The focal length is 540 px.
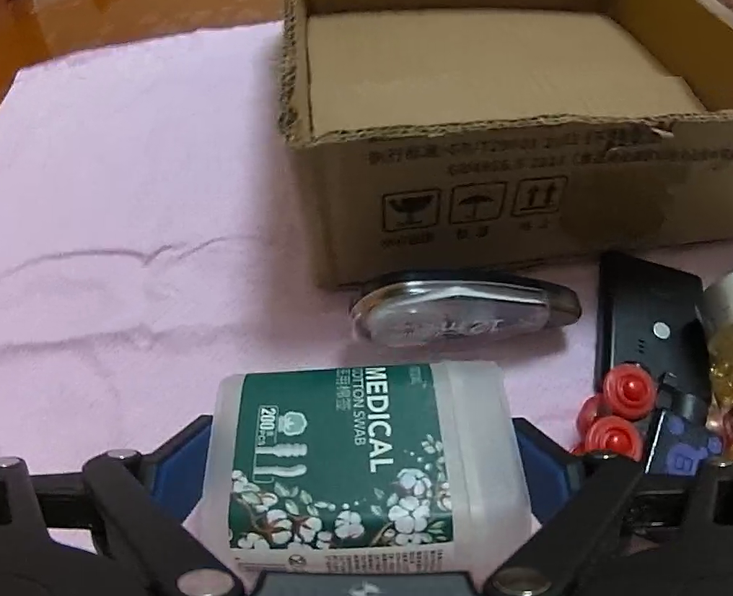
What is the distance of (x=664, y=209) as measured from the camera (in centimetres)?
19.8

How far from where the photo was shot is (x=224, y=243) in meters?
0.231

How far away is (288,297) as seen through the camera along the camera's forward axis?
21.4 cm

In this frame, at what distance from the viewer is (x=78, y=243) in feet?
0.769

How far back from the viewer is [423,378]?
0.130m

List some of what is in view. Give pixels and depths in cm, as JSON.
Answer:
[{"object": "carton", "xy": [558, 188], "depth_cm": 18.3}, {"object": "swab box", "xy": [363, 463], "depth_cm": 11.6}]

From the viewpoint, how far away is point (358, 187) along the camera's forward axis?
0.560 feet

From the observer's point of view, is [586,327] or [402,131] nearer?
[402,131]

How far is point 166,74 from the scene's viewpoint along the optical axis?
322mm

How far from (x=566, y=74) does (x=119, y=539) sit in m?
0.325

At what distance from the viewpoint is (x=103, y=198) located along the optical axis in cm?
25.2

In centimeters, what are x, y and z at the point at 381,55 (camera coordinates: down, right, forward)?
(-14.7, 0.9, 30.4)

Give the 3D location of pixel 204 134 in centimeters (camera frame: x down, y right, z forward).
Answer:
(-9.1, -9.0, 27.9)

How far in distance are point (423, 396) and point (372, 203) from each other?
0.076 meters

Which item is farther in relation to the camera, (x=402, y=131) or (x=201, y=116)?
(x=201, y=116)

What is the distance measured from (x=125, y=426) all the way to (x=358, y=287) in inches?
4.17

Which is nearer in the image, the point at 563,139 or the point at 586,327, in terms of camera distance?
the point at 563,139

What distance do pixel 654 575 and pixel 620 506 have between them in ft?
0.069
